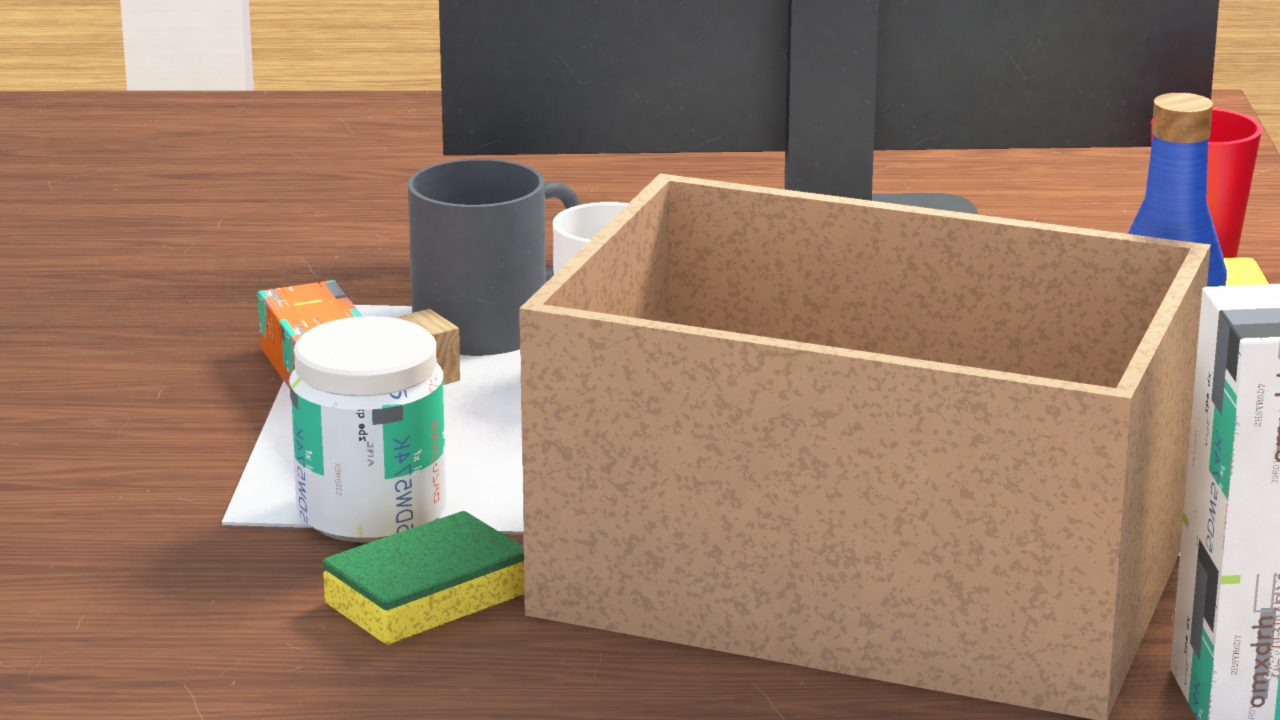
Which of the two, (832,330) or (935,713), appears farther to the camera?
(832,330)

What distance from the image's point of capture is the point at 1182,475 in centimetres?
152.4

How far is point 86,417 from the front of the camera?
5.623 feet

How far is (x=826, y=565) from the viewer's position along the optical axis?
141.9cm

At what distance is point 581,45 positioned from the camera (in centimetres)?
188.0

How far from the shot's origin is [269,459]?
1.659 meters

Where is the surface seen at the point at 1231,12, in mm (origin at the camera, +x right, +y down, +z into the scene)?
(1090, -640, 5398)

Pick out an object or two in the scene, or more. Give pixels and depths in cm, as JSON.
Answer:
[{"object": "monitor", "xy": [815, 78], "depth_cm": 186.7}, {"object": "mug", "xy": [480, 246], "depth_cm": 176.1}]

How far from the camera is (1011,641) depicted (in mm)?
1399

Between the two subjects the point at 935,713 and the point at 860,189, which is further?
the point at 860,189

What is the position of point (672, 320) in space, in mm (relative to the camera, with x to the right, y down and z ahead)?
(18, -22, 1618)

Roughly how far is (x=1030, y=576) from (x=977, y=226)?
228 mm

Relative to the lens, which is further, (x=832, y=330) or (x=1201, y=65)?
(x=1201, y=65)

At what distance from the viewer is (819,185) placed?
189.7cm

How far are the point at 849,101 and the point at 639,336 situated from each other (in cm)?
51.1

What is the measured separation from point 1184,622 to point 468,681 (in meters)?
0.349

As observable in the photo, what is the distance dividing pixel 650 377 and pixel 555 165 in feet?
2.323

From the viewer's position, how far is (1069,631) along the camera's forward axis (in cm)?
138.6
